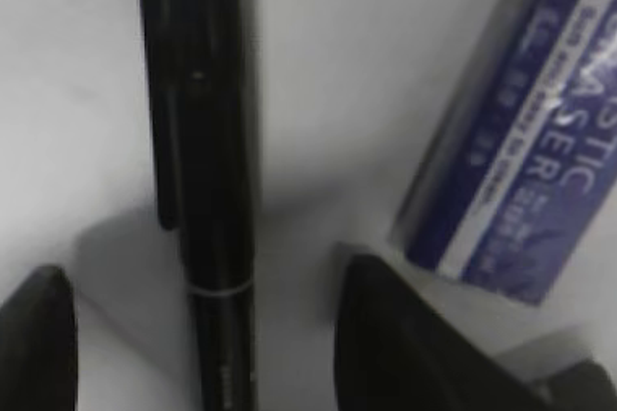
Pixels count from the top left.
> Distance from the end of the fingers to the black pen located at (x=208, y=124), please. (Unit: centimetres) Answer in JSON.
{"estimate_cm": 3.6}
